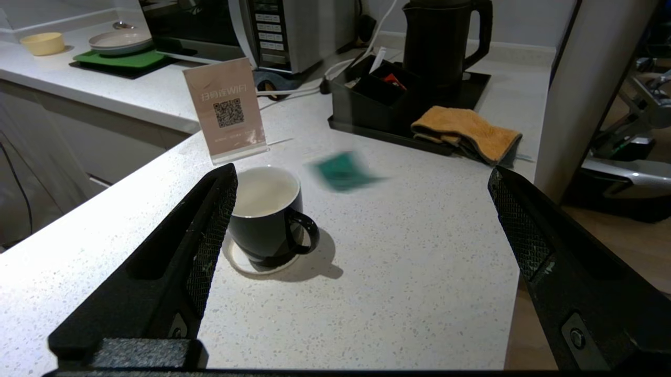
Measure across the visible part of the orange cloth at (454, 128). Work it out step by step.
True size ≈ 16.7 cm
Edge pixels: (421, 116), (516, 150)
Size in pixels = √((516 − 421)² + (150 − 116)²) = 101 px
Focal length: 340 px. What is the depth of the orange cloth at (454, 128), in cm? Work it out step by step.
Depth = focal length × true size ÷ size in pixels = 340 × 16.7 ÷ 101 = 56.2 cm
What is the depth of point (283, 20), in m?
0.71
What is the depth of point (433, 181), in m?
0.52
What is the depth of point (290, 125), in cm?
66.8
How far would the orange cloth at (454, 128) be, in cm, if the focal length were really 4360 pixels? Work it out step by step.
Depth = focal length × true size ÷ size in pixels = 4360 × 16.7 ÷ 101 = 720.9 cm
